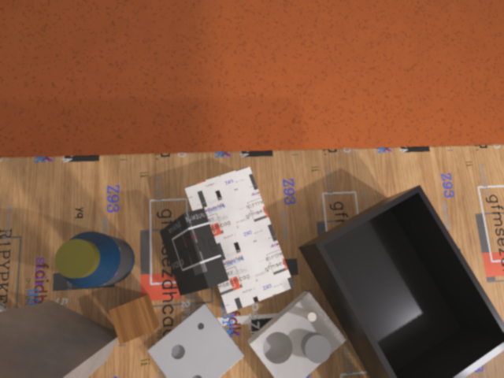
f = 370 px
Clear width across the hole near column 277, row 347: 3.0 centimetres
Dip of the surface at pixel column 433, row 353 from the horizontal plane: 90°
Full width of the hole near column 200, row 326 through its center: 0.7 centimetres
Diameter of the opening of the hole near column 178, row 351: 1.4 centimetres
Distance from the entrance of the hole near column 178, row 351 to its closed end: 0.6 centimetres
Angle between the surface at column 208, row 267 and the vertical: 64°
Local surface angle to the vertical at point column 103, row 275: 26°
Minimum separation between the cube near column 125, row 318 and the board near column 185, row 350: 1.2 centimetres
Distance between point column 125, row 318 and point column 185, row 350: 7.0 centimetres
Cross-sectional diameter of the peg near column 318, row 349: 2.6 centimetres
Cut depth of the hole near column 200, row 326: 0.5 centimetres
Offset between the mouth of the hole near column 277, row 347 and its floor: 2.0 centimetres
